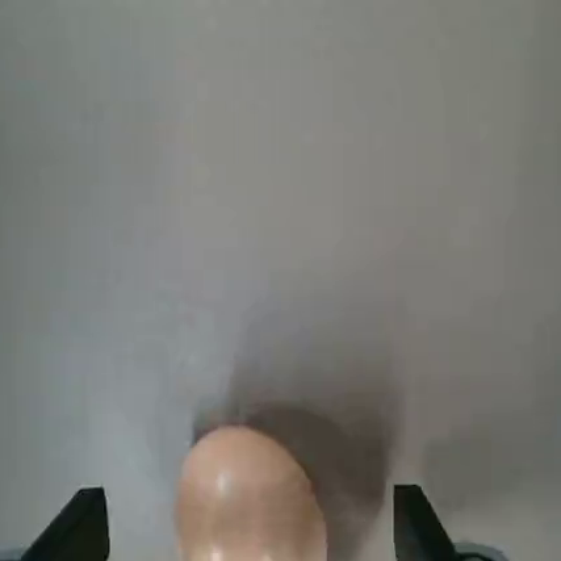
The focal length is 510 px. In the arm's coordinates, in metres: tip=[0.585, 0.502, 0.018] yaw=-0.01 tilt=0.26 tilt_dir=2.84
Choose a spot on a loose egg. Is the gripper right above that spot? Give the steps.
Loose egg: pixel (252, 524)
Going straight down, the gripper lands at: (254, 491)
Error right in the picture: about 0.006 m
Error up in the picture: about -0.001 m
Picture right, in the arm's axes = (cos(yaw), sin(yaw)) = (cos(-0.01), sin(-0.01)) = (1.000, -0.010)
Picture up, in the arm's axes = (-sin(yaw), cos(yaw)) = (0.010, 1.000)
Move = error right * picture right + error up * picture up = 0.006 * (1.000, -0.010) + (-0.001) * (0.010, 1.000) = (0.006, -0.001) m
Goal = tip + move = (0.585, 0.502) + (0.006, -0.001) = (0.591, 0.501) m
Length of the move = sqrt(0.006^2 + (-0.001)^2) = 0.006 m
Lined up (within 0.02 m)? 0.006 < 0.02, so yes
